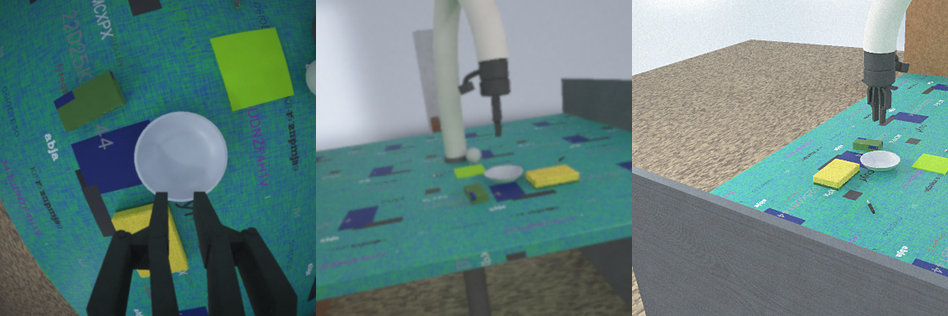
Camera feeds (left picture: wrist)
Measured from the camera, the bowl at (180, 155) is 25 cm away.
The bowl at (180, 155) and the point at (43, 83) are 20 cm apart.
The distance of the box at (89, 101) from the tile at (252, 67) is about 19 cm.
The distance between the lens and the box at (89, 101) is 22 cm.
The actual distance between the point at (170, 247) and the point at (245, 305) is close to 26 cm.
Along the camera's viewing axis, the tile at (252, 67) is 21 cm out.
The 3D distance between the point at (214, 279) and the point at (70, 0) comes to 31 cm.
